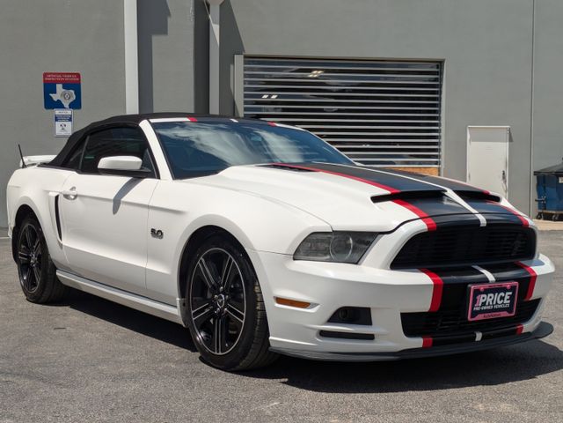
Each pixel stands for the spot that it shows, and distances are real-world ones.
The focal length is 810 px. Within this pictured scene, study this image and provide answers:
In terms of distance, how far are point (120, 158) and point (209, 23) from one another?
9660 mm

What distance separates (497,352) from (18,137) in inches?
379

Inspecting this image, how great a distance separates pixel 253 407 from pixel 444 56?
493 inches

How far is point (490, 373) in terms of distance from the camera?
4.32 m

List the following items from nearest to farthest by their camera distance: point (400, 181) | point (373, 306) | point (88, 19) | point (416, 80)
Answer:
1. point (373, 306)
2. point (400, 181)
3. point (88, 19)
4. point (416, 80)

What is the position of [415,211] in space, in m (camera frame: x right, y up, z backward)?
(0.66, 0.00, -3.97)

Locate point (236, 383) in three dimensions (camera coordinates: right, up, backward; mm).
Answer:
(-229, -871, -4078)

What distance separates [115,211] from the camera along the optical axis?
5.12m

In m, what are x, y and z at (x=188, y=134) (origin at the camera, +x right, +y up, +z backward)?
(-0.60, 0.50, -5.24)

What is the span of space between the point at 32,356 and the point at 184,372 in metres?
1.00

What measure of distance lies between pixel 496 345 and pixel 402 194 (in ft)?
3.01

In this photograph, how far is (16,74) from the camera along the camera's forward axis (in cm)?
1252

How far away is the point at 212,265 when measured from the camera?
4.31 meters

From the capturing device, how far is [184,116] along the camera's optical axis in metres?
5.51

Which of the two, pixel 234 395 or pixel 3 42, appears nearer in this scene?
pixel 234 395

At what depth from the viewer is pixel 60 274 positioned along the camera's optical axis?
5957 mm

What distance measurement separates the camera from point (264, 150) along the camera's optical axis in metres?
5.31

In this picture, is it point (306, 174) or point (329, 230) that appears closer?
point (329, 230)

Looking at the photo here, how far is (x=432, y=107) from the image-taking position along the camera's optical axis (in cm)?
1556

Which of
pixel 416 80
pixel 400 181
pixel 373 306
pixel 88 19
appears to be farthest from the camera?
pixel 416 80

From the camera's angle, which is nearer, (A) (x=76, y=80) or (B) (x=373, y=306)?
(B) (x=373, y=306)

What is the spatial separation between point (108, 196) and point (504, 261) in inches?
99.4

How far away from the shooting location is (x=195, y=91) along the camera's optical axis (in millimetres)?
12906
